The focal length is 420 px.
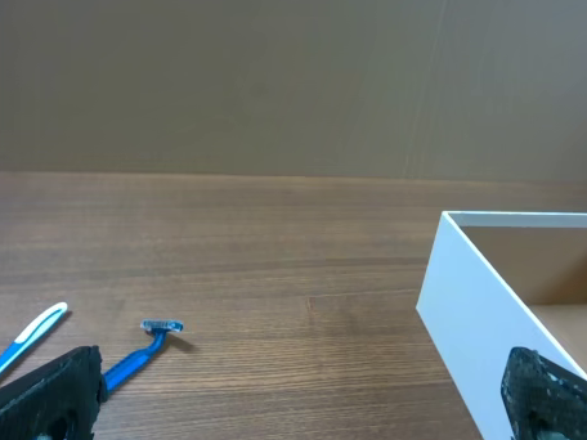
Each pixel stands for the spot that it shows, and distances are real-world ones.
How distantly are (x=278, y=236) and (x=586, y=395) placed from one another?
0.423 metres

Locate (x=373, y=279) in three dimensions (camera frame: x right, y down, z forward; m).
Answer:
(0.081, 0.061, 0.421)

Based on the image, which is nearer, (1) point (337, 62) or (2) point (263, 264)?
(2) point (263, 264)

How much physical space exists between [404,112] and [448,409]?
0.436m

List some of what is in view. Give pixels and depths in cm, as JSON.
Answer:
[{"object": "razor", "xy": [142, 355], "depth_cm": 31.3}]

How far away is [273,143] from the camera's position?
611 mm

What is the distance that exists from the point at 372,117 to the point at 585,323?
0.371 metres

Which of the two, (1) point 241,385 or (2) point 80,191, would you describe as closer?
(1) point 241,385

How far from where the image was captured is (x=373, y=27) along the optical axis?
0.546 metres

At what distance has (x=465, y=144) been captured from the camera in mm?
647

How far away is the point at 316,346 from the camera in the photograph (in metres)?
0.337

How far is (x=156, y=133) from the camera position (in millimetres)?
585

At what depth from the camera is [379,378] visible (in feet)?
1.024

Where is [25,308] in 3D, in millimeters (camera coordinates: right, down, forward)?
(-228, 75, 358)

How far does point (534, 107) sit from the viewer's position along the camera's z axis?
0.628 metres

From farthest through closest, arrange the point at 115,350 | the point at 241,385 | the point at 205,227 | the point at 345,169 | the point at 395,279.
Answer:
the point at 345,169 > the point at 205,227 > the point at 395,279 > the point at 115,350 > the point at 241,385

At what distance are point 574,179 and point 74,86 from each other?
792 millimetres

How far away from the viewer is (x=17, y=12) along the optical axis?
496 mm
